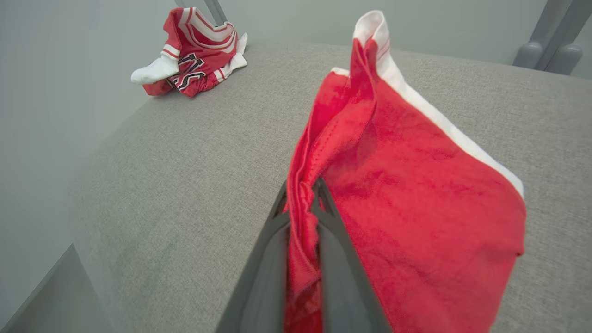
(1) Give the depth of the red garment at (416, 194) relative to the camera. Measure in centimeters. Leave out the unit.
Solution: 15.0
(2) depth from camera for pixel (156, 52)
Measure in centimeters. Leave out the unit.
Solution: 72.4
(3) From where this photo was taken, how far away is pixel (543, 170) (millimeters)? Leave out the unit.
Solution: 164
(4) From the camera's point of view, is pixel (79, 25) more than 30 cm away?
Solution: yep
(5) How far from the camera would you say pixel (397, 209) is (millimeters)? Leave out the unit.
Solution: 148
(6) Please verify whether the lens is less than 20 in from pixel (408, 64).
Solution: yep
